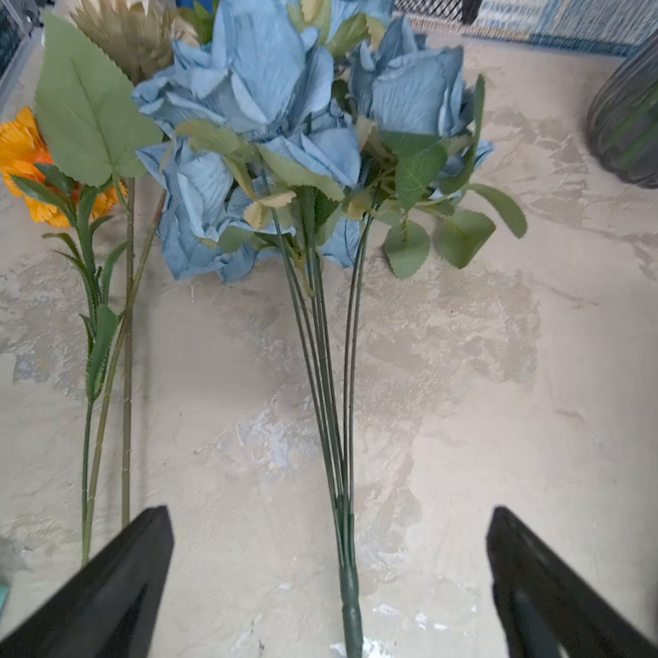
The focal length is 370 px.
### In which horizontal direction in the image must the orange bloom at <18, 154> be moved to line up with the gripper?
right

### To avoid the beige bloom at <134, 28>, does the gripper go right or left?
right

### Is advancing the gripper 8 cm too little to take its fingertips up to the orange bloom at <18, 154>?
Yes

### To get to the orange bloom at <18, 154>, does the beige bloom at <134, 28> need to travel up or down in the frame?
down

